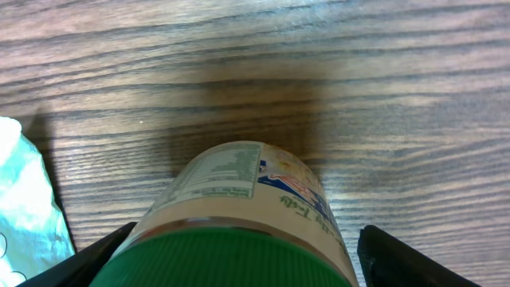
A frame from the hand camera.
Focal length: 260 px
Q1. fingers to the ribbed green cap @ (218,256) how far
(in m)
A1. 0.04

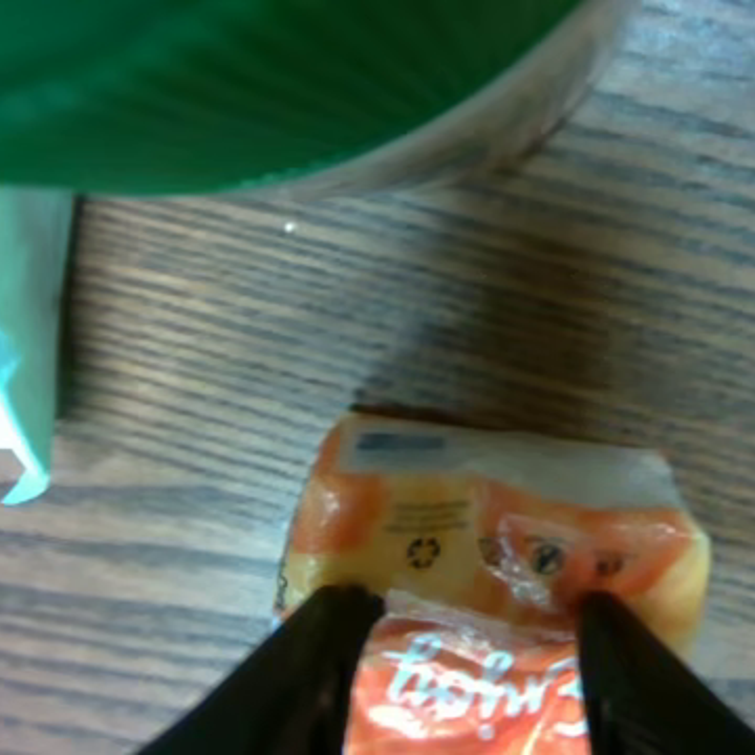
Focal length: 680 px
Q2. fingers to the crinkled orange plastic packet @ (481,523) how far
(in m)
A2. 0.02

